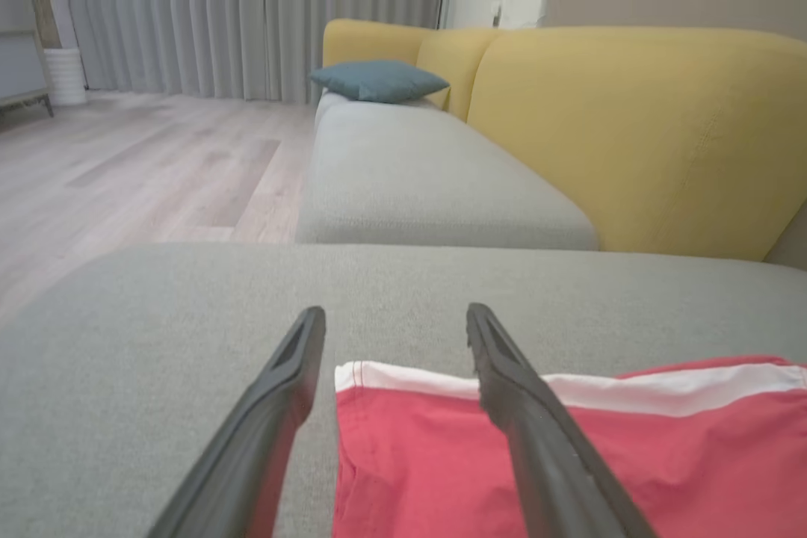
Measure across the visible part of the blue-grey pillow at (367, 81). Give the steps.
Physical size: about 60.4 cm
Opposite edges: (314, 81), (446, 81)
Size in the image = 446 - 314 = 132 px
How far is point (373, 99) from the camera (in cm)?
148.8
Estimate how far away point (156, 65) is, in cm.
306.0
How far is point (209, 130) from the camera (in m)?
2.238
